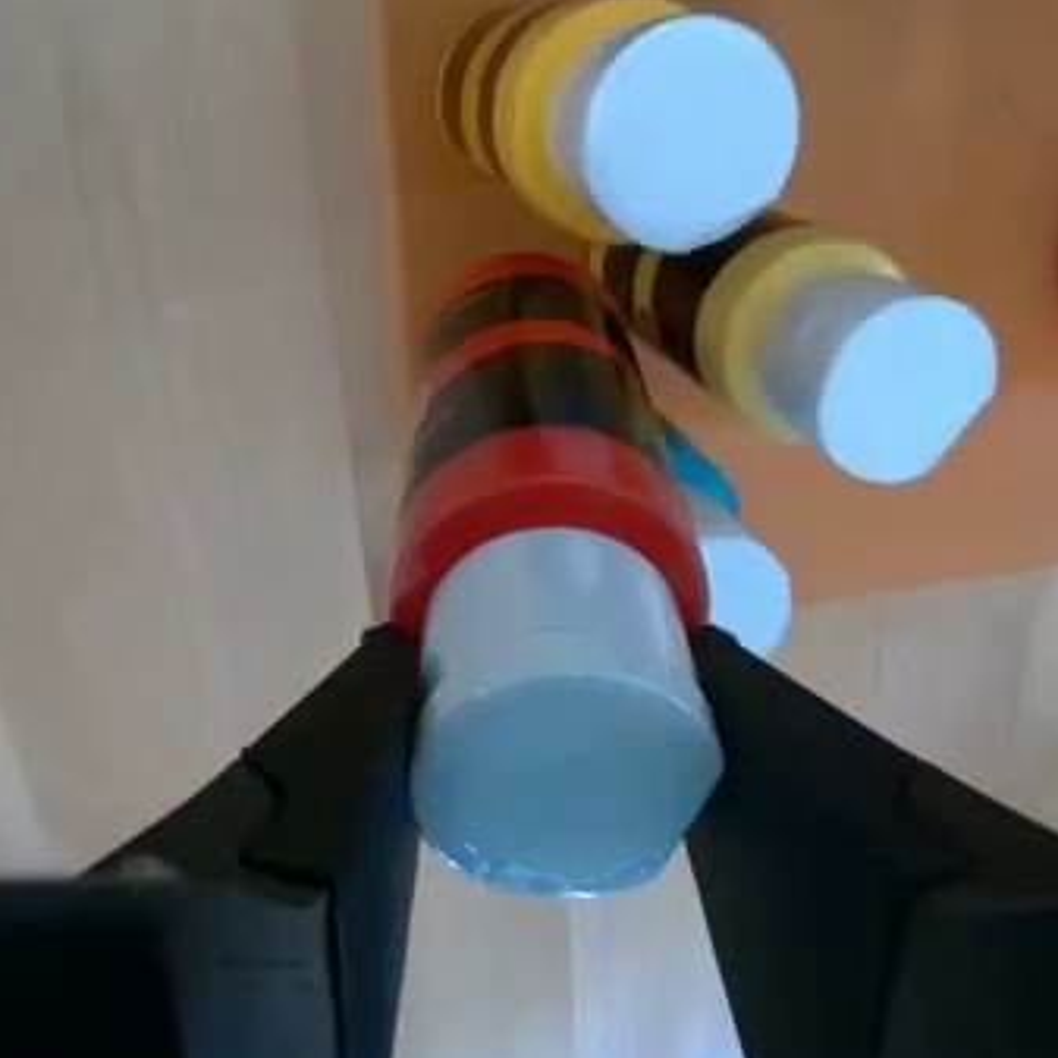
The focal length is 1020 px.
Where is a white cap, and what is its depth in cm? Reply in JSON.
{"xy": [566, 770], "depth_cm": 8.7}
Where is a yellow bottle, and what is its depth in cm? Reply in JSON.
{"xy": [613, 98], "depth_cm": 11.8}
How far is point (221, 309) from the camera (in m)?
0.219
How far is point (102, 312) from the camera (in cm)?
21.5
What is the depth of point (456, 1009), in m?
0.322
